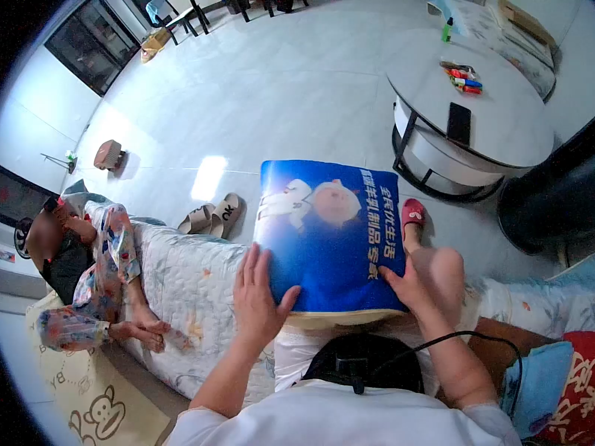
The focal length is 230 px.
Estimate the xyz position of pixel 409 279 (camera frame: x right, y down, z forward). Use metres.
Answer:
(0.199, 0.101, 0.364)

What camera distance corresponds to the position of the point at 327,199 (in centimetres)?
40.8

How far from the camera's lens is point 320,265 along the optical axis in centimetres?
35.7

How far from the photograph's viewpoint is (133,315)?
61.5 centimetres

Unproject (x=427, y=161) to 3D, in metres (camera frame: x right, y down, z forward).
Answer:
(0.476, -0.237, 0.728)

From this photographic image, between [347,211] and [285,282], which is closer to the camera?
[285,282]

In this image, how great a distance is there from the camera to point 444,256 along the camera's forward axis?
0.421 metres

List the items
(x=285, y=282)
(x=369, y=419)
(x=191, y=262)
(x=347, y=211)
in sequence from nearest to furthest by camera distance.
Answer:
(x=369, y=419), (x=285, y=282), (x=347, y=211), (x=191, y=262)

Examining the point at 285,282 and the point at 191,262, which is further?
the point at 191,262

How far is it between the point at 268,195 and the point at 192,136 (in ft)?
3.667

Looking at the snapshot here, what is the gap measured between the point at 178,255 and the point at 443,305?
2.401 ft

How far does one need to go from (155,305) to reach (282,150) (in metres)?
0.887

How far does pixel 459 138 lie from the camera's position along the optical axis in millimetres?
500

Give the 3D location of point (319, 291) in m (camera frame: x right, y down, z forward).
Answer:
(0.033, 0.106, 0.342)

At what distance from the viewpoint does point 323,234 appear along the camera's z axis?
37.7cm

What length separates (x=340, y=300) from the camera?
1.123ft

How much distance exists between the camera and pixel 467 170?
0.651m

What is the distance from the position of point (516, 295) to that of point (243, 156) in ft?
4.123

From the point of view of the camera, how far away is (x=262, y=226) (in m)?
0.409

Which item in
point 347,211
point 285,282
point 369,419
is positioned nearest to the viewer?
point 369,419

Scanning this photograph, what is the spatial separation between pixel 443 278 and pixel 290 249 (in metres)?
0.331

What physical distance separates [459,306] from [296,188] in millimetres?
434

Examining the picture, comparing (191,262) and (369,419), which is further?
(191,262)
